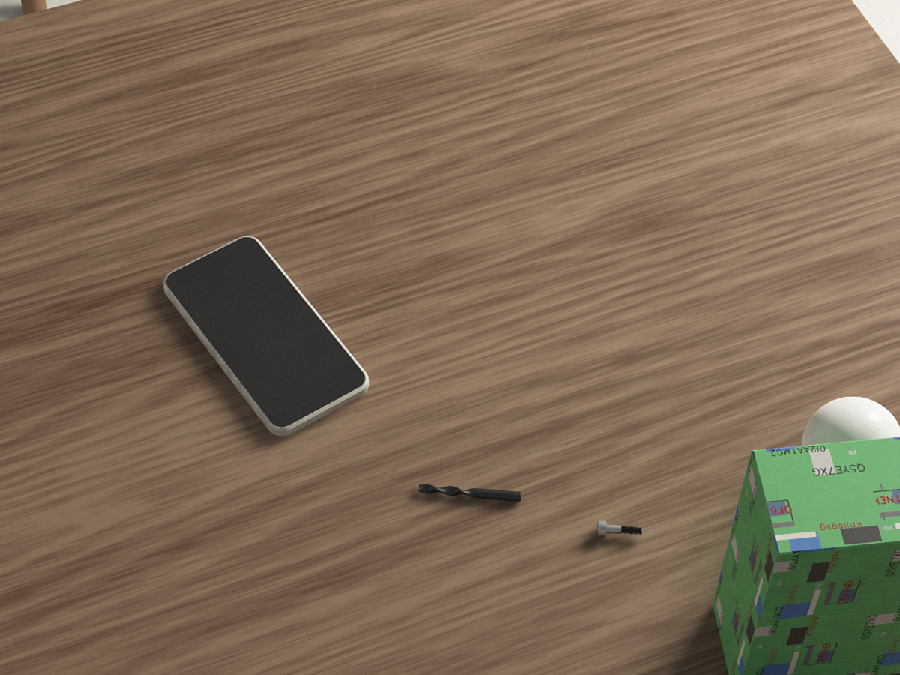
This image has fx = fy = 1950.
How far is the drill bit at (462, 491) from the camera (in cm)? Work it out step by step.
Actual span ≈ 6.0 cm
Edge pixels: (418, 488), (521, 496)
Span in the image = √((521 - 418)² + (496 - 488)²) = 103 px
Depth = focal length × actual span / span in the image = 1950 × 6.0 / 103 = 113.6 cm
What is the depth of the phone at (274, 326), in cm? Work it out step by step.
Actual span ≈ 7.0 cm
Edge pixels: (221, 367), (308, 301)
Span in the image = √((308 - 221)² + (367 - 301)²) = 109 px
Depth = focal length × actual span / span in the image = 1950 × 7.0 / 109 = 125.2 cm
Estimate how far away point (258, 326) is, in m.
1.192
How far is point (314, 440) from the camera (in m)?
1.152
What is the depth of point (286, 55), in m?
1.342
